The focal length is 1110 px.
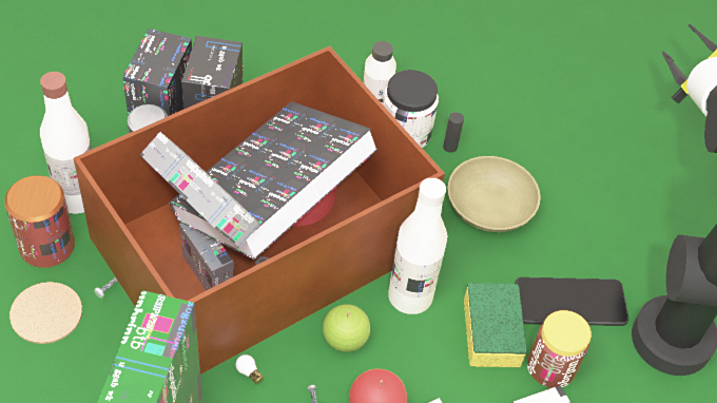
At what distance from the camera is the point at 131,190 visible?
1.462 m

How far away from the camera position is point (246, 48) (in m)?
1.731

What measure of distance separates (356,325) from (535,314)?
0.249 meters

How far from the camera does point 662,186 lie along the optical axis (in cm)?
162.2

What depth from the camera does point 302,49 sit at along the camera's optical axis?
1738mm

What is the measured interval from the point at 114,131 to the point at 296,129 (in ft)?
1.044

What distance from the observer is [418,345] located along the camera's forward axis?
1.428 m

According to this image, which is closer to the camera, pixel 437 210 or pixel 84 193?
pixel 437 210

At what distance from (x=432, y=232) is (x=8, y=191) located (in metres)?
0.537

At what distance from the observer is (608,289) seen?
1.494 meters

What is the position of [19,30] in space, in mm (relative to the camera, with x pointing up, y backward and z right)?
(266, -1718, -526)

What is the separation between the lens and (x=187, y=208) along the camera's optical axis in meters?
1.382

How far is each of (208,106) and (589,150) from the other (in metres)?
0.585

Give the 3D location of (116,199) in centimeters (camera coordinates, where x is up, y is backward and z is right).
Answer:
(0.2, -145.7, -32.0)

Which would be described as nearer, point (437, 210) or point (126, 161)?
point (437, 210)

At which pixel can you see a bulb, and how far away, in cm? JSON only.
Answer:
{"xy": [249, 368], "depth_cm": 136.6}

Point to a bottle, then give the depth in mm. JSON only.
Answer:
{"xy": [380, 69], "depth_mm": 1610}

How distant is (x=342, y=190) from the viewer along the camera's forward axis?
61.79 inches

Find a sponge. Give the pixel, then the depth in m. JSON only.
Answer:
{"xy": [495, 325], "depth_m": 1.408}
